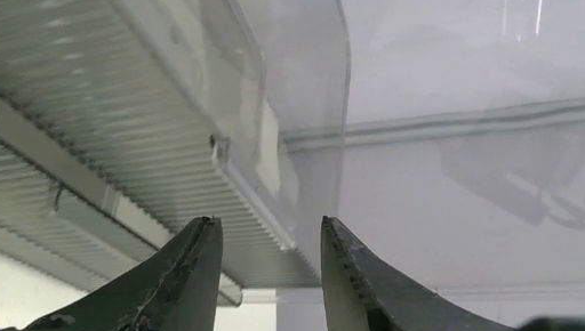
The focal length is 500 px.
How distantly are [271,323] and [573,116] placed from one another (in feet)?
1.652

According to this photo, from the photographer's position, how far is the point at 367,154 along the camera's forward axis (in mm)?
779

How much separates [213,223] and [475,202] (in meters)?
0.645

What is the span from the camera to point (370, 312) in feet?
0.257

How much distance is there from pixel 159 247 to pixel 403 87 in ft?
1.761

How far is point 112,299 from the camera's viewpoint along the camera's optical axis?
0.269ft

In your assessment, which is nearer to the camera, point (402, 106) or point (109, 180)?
point (109, 180)

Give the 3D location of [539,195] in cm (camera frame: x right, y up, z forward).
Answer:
(34.0, -4.2, 69.1)

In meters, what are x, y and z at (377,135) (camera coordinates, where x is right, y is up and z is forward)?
(0.132, 0.047, 0.780)

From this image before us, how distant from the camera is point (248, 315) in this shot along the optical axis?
0.556 metres

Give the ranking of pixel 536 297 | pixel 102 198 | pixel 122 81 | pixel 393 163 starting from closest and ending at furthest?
pixel 122 81
pixel 102 198
pixel 536 297
pixel 393 163

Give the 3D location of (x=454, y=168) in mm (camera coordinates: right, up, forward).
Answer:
(236, -4, 735)

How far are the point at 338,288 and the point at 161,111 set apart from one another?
2.65 inches

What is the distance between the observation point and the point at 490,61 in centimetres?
60.8

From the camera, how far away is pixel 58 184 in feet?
0.521

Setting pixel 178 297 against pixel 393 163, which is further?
pixel 393 163

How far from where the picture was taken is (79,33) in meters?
0.111

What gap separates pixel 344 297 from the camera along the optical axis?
0.102 metres

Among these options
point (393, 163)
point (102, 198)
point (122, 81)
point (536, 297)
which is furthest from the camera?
point (393, 163)

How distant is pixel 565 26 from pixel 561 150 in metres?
0.223

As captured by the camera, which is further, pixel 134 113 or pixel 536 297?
pixel 536 297

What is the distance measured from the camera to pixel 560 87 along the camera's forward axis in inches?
25.90

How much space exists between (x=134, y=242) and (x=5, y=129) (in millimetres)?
69
